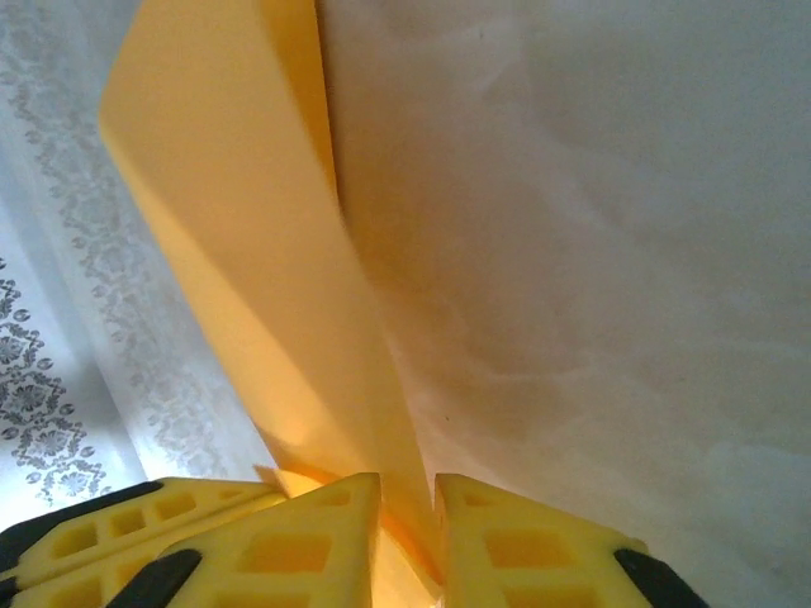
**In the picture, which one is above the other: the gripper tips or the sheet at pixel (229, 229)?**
The sheet at pixel (229, 229)

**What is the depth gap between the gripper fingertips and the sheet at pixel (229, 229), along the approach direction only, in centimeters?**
Around 5.1 cm

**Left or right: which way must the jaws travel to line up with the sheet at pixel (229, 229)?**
Left

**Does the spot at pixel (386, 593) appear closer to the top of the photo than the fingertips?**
No

